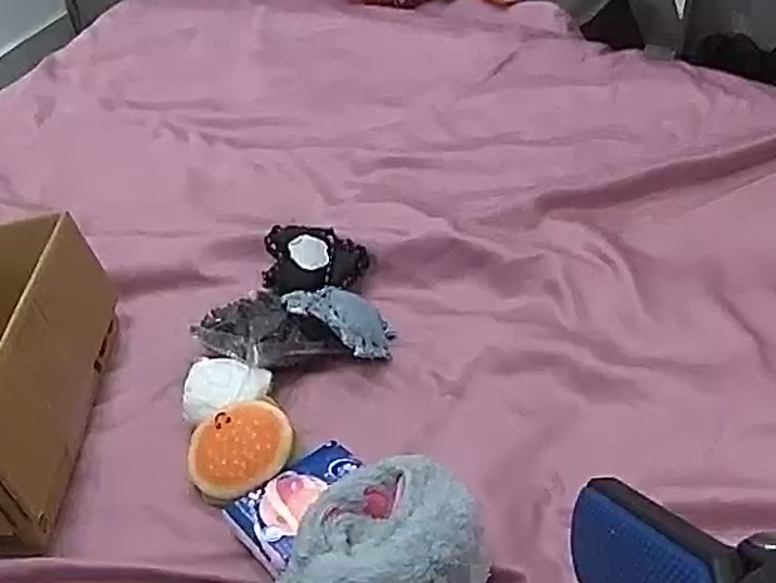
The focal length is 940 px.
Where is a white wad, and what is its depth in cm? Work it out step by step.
Location: (220, 387)
Edges: (180, 398), (259, 368)
Size in the image = sqrt((259 - 180)^2 + (398 - 368)^2) = 85 px
Actual size: about 4.6 cm
Distance = focal length * actual size / size in the image = 940 * 4.6 / 85 = 50.9 cm
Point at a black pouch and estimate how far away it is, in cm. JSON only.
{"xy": [314, 259], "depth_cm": 57.6}
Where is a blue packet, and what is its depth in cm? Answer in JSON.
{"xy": [286, 506], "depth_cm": 44.4}
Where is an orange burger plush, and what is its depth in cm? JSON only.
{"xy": [239, 450], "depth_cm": 46.5}
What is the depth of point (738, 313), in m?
0.49
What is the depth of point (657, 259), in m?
0.54
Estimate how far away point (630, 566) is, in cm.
10.7
